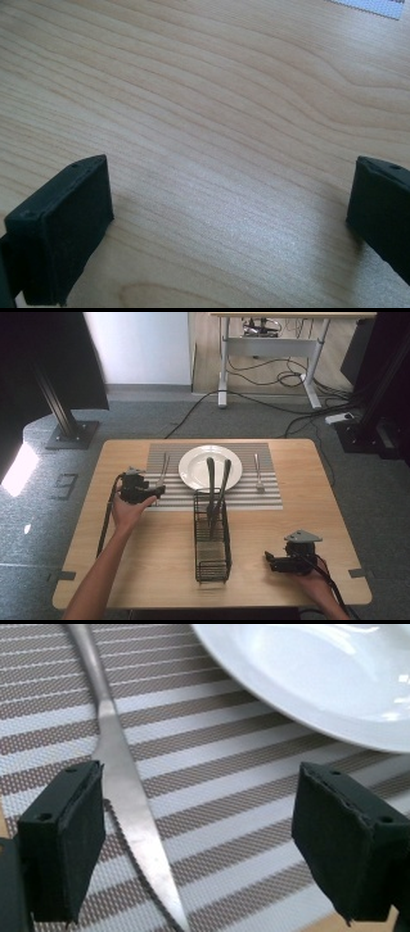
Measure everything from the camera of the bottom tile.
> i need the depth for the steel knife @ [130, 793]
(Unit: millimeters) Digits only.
167
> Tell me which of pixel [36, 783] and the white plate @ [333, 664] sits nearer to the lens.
pixel [36, 783]
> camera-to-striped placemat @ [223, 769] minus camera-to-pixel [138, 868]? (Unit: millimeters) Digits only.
43
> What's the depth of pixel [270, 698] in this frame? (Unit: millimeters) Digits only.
180
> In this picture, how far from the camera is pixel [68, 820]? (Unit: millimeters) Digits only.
74
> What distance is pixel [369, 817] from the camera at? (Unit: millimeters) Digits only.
78
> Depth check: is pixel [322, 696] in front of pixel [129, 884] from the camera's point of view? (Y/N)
N.
